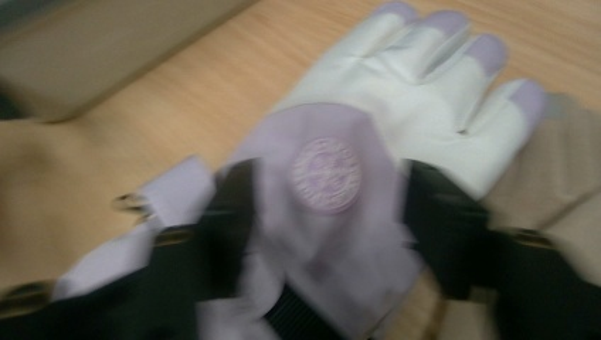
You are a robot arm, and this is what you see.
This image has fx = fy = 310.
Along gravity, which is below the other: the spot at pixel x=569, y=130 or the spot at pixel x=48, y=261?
The spot at pixel x=48, y=261 is lower.

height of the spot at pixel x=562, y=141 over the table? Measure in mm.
It's 21 millimetres up.

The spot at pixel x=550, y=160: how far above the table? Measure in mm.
It's 18 millimetres up.

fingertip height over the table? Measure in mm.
The tips are 75 millimetres up.

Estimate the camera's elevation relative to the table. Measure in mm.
The camera is at 177 millimetres.

